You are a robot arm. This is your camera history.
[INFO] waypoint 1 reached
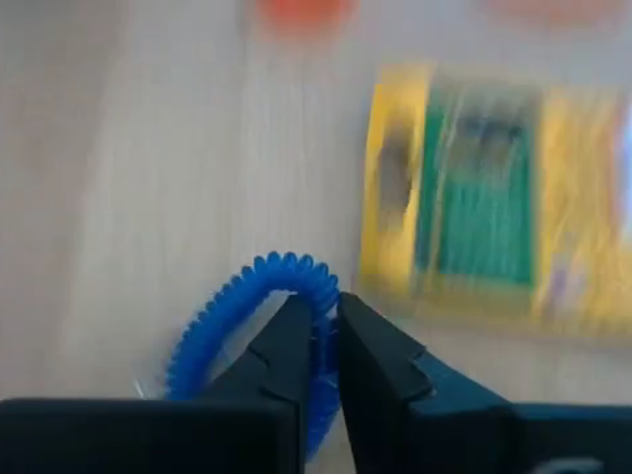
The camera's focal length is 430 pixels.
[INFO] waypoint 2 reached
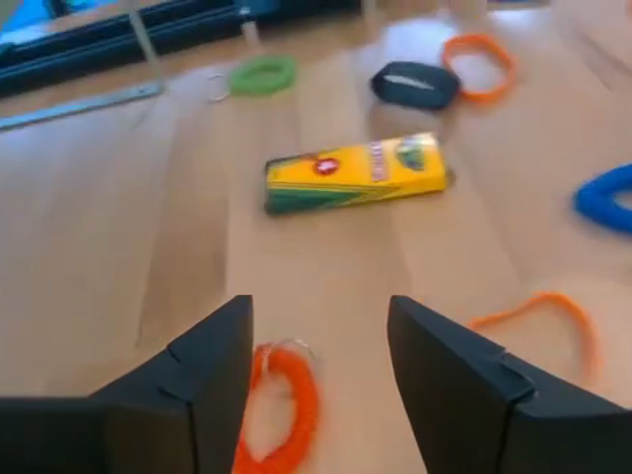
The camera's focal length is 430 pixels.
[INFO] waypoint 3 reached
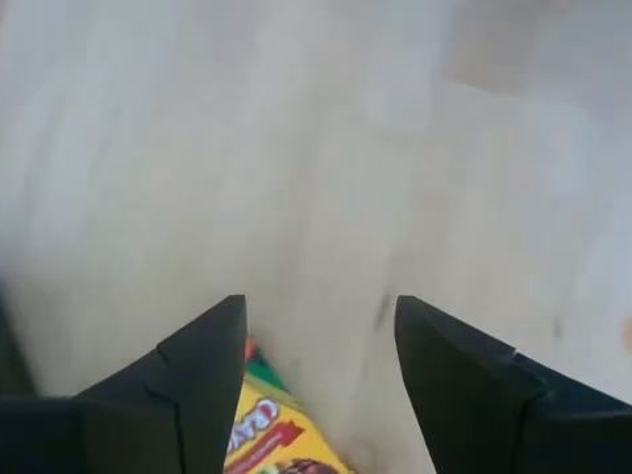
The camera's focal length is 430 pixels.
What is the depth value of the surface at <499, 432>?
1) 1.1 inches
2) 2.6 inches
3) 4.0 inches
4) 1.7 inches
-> 2) 2.6 inches
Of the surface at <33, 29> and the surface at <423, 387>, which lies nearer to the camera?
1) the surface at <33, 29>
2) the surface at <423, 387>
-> 2) the surface at <423, 387>
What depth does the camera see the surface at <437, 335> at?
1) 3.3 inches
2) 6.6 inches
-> 1) 3.3 inches
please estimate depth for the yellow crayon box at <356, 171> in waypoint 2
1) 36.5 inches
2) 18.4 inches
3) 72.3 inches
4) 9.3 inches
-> 4) 9.3 inches
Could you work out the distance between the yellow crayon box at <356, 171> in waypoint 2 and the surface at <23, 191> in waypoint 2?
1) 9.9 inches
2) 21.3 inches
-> 1) 9.9 inches
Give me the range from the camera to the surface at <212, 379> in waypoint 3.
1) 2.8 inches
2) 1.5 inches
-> 1) 2.8 inches
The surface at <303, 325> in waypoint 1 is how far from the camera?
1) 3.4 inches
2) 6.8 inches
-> 1) 3.4 inches
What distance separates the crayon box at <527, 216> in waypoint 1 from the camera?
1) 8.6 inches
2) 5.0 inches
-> 2) 5.0 inches
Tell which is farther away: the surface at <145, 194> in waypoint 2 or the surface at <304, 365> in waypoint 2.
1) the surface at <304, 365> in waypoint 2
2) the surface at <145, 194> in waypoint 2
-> 2) the surface at <145, 194> in waypoint 2
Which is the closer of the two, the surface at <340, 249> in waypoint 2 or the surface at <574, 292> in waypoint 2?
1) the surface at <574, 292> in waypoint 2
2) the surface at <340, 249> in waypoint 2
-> 1) the surface at <574, 292> in waypoint 2
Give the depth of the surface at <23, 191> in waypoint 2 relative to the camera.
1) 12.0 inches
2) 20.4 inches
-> 1) 12.0 inches
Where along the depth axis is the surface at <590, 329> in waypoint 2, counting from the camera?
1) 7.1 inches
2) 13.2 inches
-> 1) 7.1 inches
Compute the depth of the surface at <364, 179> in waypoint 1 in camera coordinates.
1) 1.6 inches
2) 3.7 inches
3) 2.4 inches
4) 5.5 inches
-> 4) 5.5 inches
